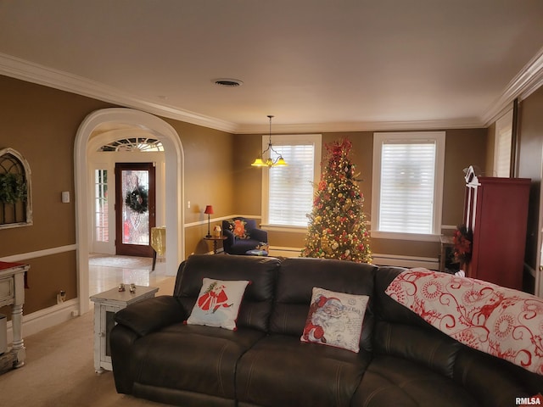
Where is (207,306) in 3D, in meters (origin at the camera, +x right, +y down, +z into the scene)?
(-0.50, 0.81, 2.99)

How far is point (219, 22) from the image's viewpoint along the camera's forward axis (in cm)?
266

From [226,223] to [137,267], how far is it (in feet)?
5.99

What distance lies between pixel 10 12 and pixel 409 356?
3479 mm

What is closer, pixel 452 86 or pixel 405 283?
pixel 405 283

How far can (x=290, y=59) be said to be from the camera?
3477 mm

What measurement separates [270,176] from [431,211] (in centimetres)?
323

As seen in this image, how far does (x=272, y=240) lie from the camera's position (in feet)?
26.6

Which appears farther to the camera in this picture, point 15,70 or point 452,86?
point 452,86

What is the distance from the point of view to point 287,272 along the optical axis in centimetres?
310

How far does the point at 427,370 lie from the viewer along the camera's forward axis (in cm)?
236

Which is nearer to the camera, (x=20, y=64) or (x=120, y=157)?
(x=20, y=64)

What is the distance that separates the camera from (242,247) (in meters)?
6.87

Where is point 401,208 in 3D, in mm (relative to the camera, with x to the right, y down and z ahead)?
(2452, 88, 7215)

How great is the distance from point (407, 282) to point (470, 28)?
6.07ft

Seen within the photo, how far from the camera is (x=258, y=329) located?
2965 mm

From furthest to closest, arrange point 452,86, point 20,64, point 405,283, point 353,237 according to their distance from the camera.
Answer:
point 353,237 > point 452,86 > point 20,64 > point 405,283

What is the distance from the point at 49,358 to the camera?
11.3ft

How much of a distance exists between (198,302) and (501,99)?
14.7 ft

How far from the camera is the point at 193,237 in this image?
6805 millimetres

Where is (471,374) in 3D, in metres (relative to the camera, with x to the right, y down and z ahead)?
(1.11, 0.95, 2.13)

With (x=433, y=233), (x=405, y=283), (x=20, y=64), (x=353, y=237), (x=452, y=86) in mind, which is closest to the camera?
(x=405, y=283)

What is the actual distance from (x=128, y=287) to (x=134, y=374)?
0.99m
